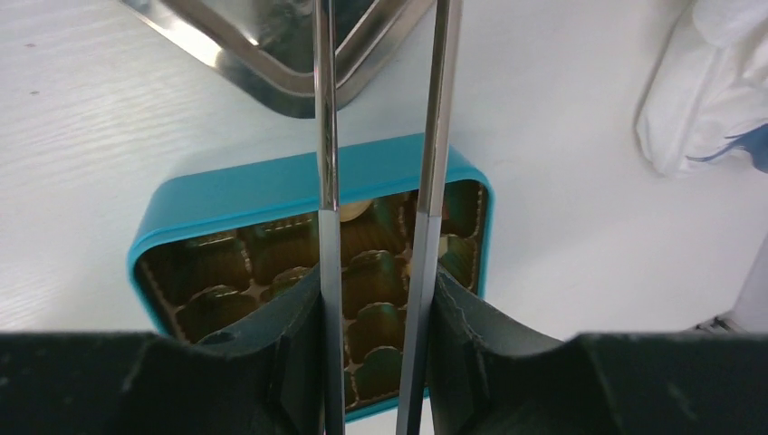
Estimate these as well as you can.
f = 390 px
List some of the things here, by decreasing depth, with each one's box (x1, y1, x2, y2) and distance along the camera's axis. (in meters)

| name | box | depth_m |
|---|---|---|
| white plastic bag | [637, 0, 768, 176] | 0.254 |
| teal plastic box | [128, 135, 494, 420] | 0.208 |
| metal tray | [121, 0, 434, 118] | 0.192 |

